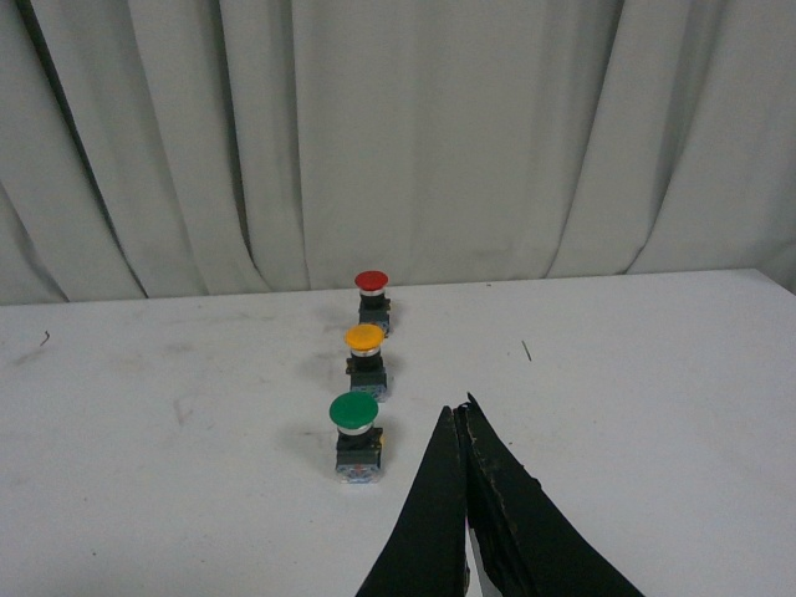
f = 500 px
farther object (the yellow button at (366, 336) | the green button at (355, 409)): The yellow button.
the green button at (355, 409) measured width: 3.7 centimetres.
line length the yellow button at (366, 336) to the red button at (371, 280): 10.9 centimetres.
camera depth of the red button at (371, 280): 55.9 centimetres.
